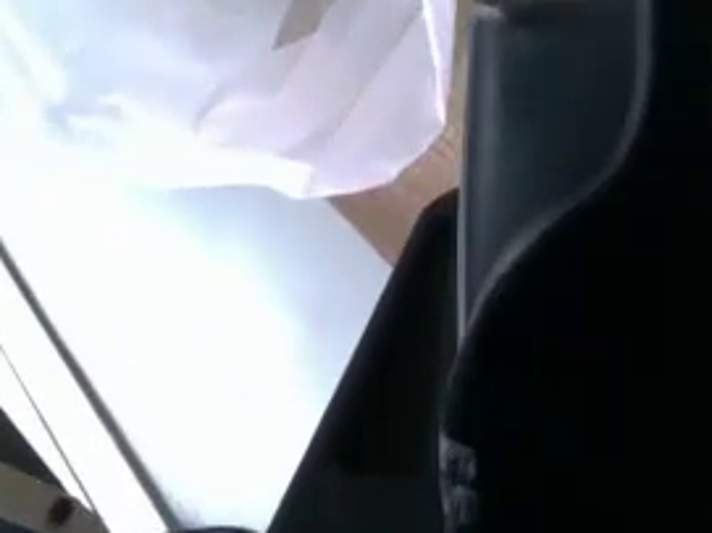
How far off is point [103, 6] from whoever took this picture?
37.8 cm
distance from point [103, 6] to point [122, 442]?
180.4 cm
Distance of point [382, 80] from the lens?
29.6 cm
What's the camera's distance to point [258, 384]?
165.2 cm
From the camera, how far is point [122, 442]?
206.5 cm
